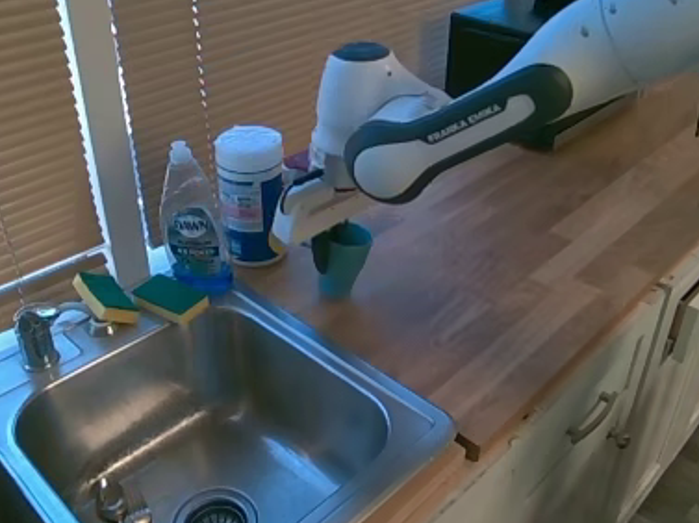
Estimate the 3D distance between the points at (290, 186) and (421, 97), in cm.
19.4
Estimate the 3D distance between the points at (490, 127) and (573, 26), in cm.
12.3
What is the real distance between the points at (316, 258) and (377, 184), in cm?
28.6
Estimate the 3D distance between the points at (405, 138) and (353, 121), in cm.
12.2
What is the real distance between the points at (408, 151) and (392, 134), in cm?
2.5
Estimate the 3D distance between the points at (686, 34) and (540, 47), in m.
0.13
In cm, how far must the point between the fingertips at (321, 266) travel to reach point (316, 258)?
2.3
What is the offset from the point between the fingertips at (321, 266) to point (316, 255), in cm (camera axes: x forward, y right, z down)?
-2.3, -0.8, -1.7
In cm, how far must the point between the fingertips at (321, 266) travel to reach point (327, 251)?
4.0
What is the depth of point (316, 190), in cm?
95.5
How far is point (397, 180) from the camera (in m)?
0.81
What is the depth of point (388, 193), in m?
0.82
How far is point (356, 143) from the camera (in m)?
0.82
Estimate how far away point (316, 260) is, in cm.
108.3
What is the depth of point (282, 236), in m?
0.97
